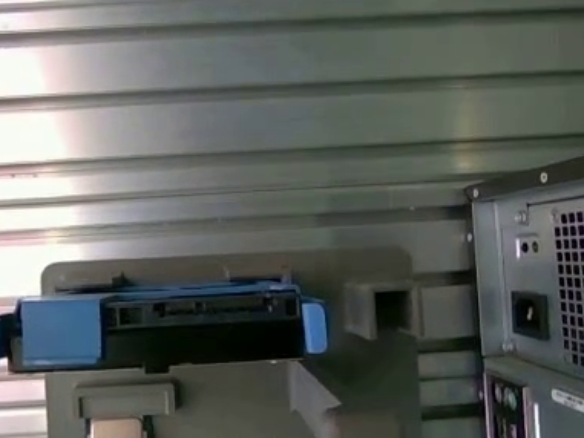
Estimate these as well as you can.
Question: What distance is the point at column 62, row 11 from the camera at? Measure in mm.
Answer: Looks like 353 millimeters.

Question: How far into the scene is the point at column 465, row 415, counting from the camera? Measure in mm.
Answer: 376 millimeters from the camera.

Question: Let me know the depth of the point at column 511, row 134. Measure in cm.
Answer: Roughly 38.9 centimeters.

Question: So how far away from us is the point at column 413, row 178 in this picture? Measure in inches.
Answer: The depth is 14.9 inches.

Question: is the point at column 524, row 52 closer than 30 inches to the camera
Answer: yes

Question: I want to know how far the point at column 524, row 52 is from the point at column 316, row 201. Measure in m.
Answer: About 0.159 meters, straight-line.

